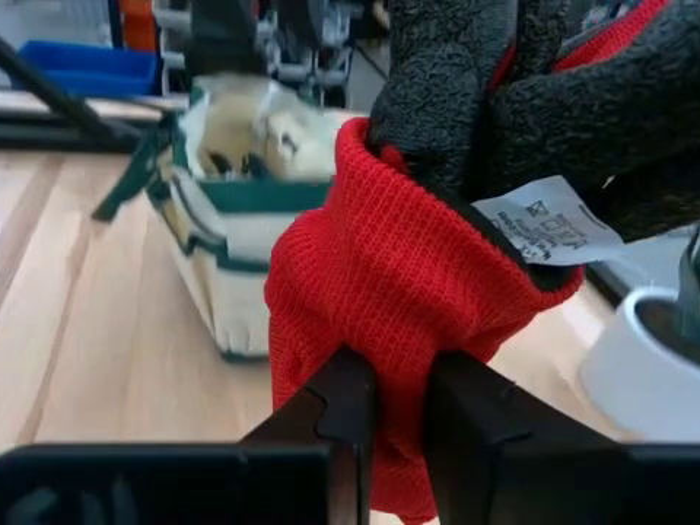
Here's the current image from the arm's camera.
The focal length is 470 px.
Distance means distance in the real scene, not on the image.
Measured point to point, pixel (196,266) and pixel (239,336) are 62 mm apart.
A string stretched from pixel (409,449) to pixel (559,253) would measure 50 mm.
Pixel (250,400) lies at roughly 318 mm from the camera.
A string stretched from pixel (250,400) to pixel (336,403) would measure 269 mm.
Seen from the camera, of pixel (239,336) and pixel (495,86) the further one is pixel (239,336).
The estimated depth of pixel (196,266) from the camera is 281 mm.
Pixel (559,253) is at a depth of 96 mm.
